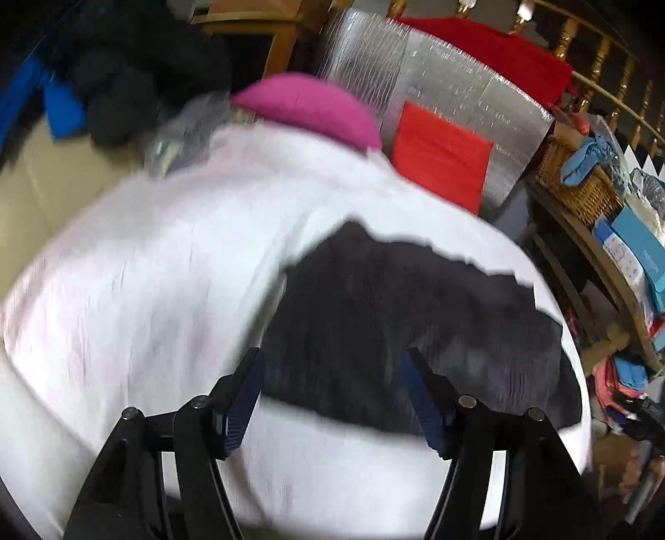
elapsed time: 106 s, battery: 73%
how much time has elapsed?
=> 106 s
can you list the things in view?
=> there's a dark cloth on a white covered surface, a pink cushion, a flat red item, a silver panel, a wicker basket, some dark fabric, a wooden railing and two black gripper arms.
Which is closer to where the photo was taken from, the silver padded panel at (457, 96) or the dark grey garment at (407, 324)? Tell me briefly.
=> That's the dark grey garment.
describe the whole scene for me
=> a dark piece of cloth is spread out on a rounded white surface, with black gripper jaws reaching in from the bottom. behind it are a pink cushion, a flat red item and a shiny silver panel. the right side has a wooden shelf crowded with a basket and other items, and there's a wooden railing at the top.
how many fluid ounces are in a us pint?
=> there are 16 fluid ounces in a us pint.
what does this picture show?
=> it shows a dark piece of fabric lying on a white covered surface in a cluttered room, with black gripper jaws in the foreground.
